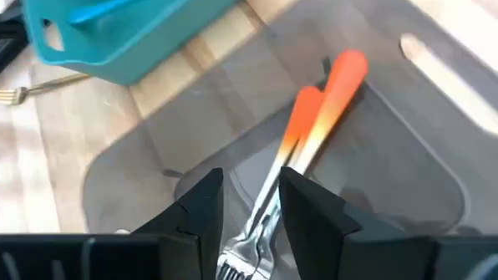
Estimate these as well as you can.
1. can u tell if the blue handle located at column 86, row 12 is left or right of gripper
left
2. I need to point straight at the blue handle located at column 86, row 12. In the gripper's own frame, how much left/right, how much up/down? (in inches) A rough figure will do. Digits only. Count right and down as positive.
[-6, -3]
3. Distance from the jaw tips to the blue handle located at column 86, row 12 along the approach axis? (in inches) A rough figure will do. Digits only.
8
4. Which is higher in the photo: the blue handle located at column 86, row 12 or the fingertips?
The blue handle located at column 86, row 12.
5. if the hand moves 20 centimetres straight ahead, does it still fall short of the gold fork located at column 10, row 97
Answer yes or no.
Yes.
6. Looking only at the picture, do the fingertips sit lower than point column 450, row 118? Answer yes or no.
Yes.
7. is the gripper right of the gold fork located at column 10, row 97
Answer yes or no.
Yes.
